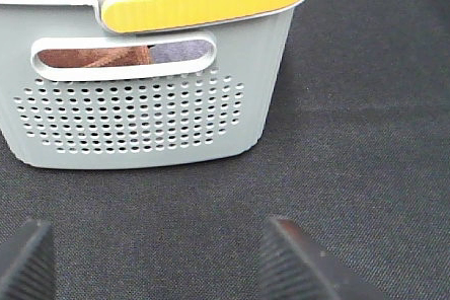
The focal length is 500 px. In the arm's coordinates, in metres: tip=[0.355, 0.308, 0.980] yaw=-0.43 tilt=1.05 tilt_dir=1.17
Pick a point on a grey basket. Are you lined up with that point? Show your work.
Grey basket: at (136, 121)
Spot straight below the gripper: below the image
Gap right in the image: about -0.018 m
Gap up in the image: about 0.192 m
Image right, in the arm's axes = (cos(yaw), sin(yaw)) = (cos(-0.43), sin(-0.43)) = (0.909, -0.417)
Image up, in the arm's axes = (-sin(yaw), cos(yaw)) = (0.417, 0.909)
Move = gap right * image right + gap up * image up = -0.018 * (0.909, -0.417) + 0.192 * (0.417, 0.909) = (0.064, 0.182) m
Goal = tip + move = (0.355, 0.308) + (0.064, 0.182) = (0.419, 0.490) m
Length of the move = sqrt(0.064^2 + 0.182^2) = 0.193 m
Lined up (within 0.02 m)? 0.193 >= 0.02, so no
